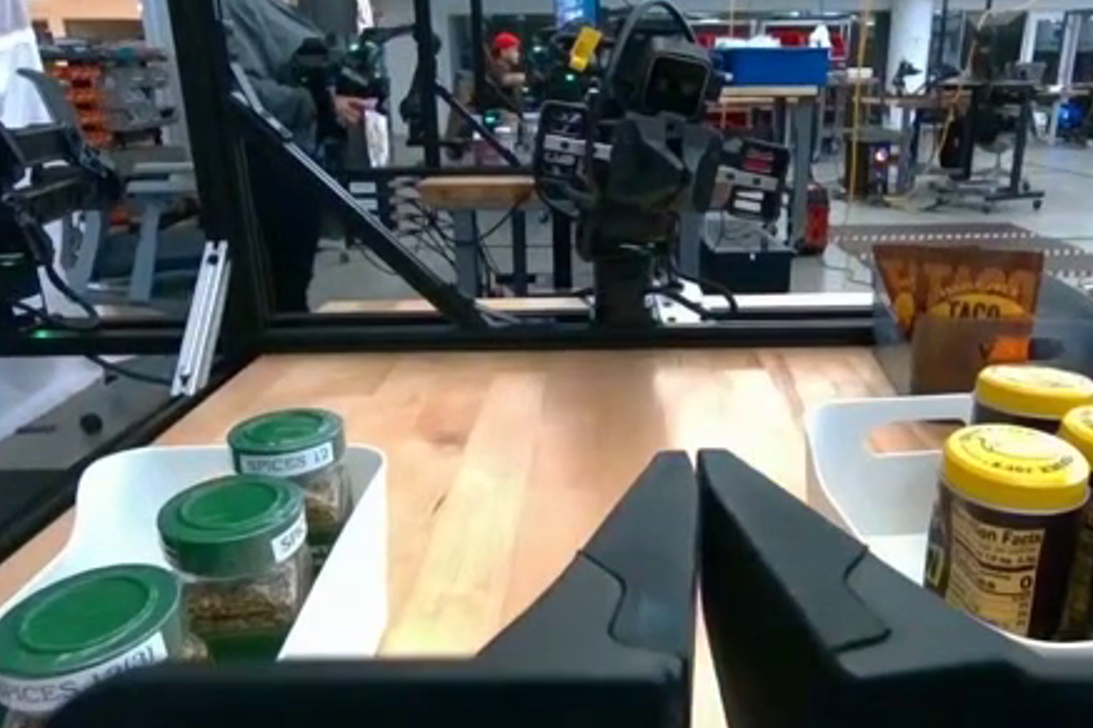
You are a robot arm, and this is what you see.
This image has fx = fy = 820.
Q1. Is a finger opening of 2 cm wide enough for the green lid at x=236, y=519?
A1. no

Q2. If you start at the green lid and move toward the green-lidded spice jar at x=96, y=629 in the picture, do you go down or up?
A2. down

